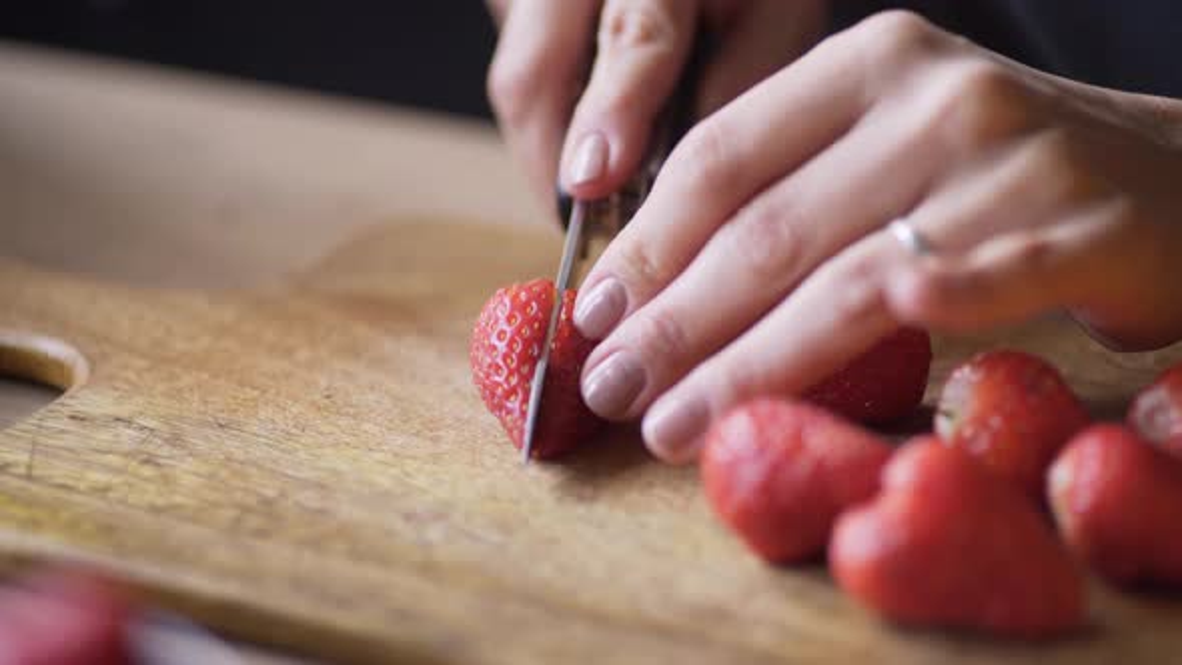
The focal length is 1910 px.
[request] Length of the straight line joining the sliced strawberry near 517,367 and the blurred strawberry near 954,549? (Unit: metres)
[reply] 0.111
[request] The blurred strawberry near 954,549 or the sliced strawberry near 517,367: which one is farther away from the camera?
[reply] sliced strawberry
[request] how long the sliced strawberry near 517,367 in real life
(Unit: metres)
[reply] 0.037
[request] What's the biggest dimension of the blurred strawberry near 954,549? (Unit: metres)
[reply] 0.044
